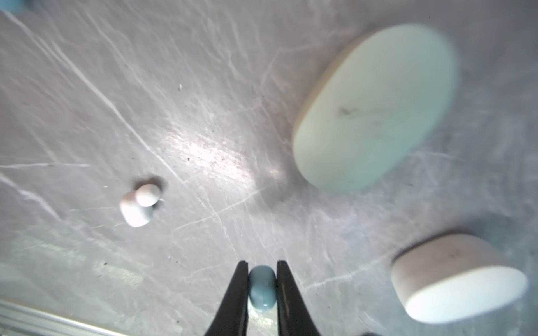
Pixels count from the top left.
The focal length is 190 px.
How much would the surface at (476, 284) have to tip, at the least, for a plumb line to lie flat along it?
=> Around 87°.
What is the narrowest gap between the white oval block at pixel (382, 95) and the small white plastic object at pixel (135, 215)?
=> Around 0.095 meters.
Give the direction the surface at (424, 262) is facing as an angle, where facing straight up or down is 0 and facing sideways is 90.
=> Around 87°.
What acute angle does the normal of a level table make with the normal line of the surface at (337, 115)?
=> Around 6°.
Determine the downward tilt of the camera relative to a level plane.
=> Around 60°.
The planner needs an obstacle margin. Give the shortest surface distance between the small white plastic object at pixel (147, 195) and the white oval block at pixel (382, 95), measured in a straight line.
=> Around 0.086 meters.
